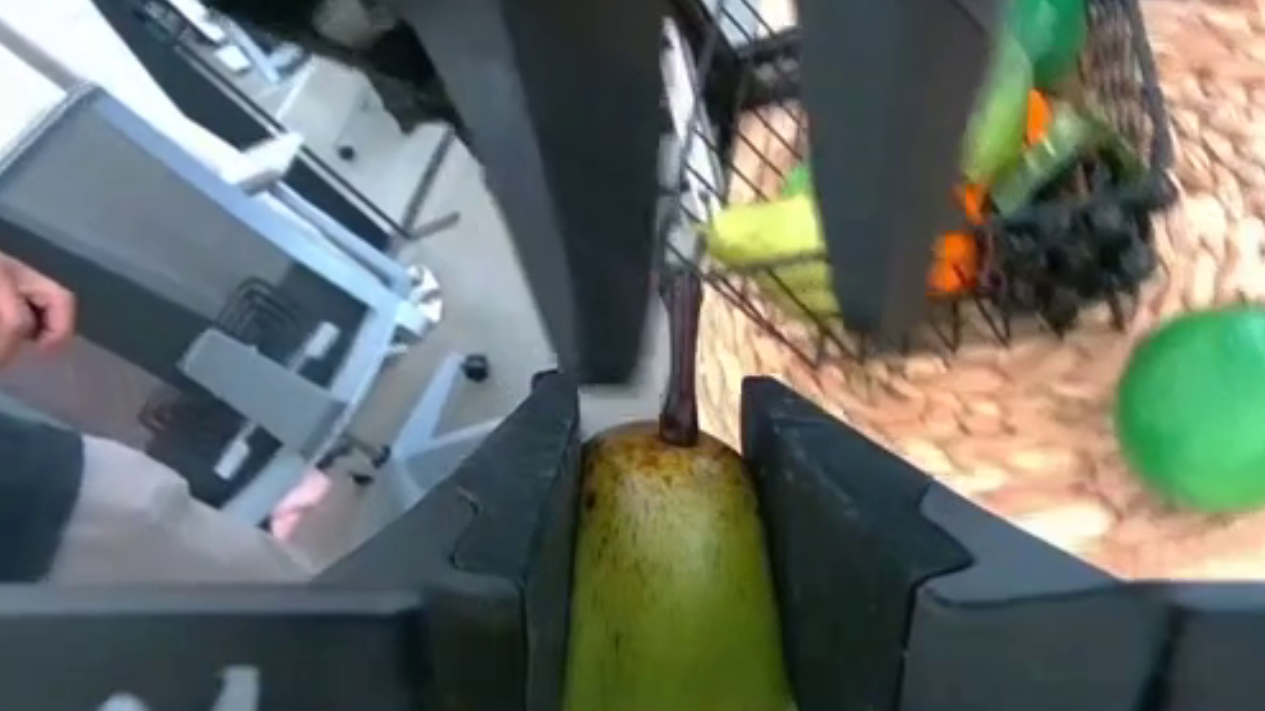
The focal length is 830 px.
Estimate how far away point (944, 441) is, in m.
0.41
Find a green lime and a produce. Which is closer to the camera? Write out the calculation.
Green lime: at (1230, 402), depth ~ 29.8 cm
Produce: at (675, 607), depth ~ 8.4 cm
Compare the depths: 8.4 < 29.8
Closer: produce
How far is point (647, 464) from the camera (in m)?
0.09
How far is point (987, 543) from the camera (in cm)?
6.4
